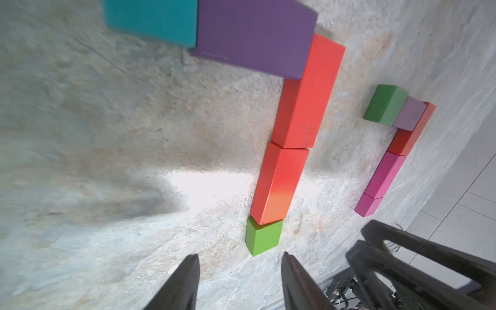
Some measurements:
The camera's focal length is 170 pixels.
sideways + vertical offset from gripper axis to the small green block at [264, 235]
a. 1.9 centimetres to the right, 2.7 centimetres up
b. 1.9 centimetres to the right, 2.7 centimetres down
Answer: b.
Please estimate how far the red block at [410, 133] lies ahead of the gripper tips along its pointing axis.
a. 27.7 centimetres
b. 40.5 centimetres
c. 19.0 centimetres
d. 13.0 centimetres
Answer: d.
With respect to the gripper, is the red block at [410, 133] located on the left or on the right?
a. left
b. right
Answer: b.
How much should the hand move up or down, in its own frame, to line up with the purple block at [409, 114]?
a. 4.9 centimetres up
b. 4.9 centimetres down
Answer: a.
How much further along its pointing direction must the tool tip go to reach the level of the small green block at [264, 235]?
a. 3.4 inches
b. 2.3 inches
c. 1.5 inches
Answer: c.
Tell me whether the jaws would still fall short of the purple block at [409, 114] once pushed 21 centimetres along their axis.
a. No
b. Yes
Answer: a.
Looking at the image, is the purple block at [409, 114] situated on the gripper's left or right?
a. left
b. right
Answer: b.
